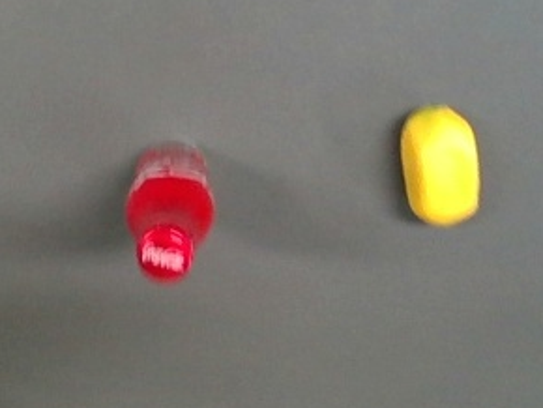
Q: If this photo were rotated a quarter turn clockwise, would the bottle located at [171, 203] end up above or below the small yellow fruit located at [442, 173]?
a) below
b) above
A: b
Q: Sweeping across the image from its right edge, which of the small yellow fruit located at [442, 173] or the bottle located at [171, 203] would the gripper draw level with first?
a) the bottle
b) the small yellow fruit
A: b
